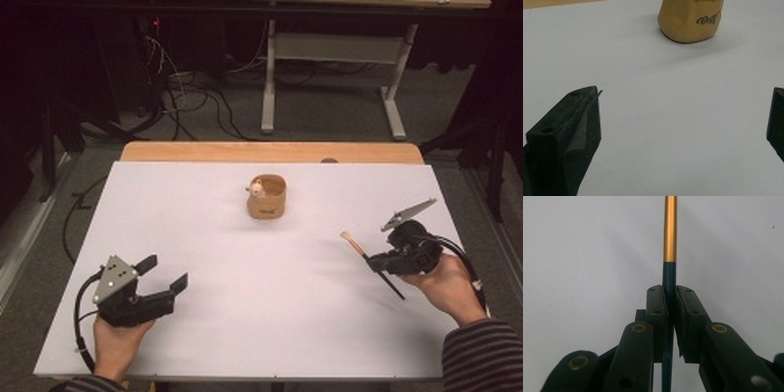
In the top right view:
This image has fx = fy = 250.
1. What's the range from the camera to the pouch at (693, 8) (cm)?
29 centimetres.
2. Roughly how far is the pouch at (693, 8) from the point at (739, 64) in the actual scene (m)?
0.09 metres.
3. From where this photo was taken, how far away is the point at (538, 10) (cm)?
36 centimetres.
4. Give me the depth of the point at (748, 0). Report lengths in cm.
48 centimetres.
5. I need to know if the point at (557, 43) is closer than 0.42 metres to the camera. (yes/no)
Yes.
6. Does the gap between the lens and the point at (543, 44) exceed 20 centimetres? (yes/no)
Yes.
